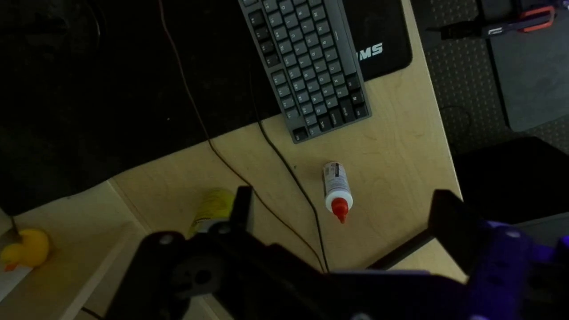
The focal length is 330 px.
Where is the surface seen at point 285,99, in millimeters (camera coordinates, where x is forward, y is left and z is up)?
(485, -1, 93)

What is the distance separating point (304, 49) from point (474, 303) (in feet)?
1.409

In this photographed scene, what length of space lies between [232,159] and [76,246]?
1.201 ft

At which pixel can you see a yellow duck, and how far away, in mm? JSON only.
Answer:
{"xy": [33, 246], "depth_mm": 631}

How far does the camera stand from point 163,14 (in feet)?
1.557

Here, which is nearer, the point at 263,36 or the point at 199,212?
the point at 263,36

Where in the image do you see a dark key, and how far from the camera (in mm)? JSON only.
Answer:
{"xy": [300, 134], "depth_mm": 507}

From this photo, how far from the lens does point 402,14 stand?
462mm

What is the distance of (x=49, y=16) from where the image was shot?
1.514ft

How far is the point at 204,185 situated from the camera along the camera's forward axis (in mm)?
600

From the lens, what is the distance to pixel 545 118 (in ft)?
1.797

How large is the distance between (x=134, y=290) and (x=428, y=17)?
1257 millimetres

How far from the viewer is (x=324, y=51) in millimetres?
463

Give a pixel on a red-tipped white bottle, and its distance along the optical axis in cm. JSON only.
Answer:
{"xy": [336, 180], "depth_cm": 50.6}

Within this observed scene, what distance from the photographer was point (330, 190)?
0.485 meters

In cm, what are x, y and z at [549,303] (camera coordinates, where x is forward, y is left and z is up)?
(11.4, -9.2, -4.9)

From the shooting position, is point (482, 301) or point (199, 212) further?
point (199, 212)

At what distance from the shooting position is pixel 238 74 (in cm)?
50.6

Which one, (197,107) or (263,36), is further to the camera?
(197,107)

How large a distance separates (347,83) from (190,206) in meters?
0.366
